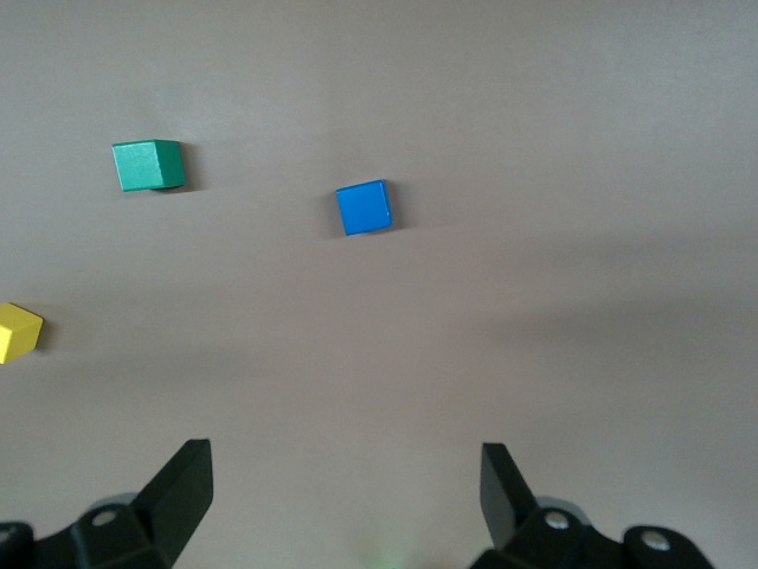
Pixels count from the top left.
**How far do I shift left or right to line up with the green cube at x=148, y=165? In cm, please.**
Measured sideways from the fingers, the position of the green cube at x=148, y=165 is 23.3 cm to the left.

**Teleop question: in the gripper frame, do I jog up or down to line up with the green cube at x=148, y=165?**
For pointing at the green cube at x=148, y=165, the required vertical shift in the end effector's frame is up.

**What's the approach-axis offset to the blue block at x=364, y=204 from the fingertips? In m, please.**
The along-axis distance from the fingertips to the blue block at x=364, y=204 works out to 0.332 m.

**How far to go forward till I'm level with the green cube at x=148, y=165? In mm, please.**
In the pointing direction, the distance still to close between the jaws and the green cube at x=148, y=165 is 339 mm.

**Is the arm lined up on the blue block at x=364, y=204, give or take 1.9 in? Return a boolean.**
False

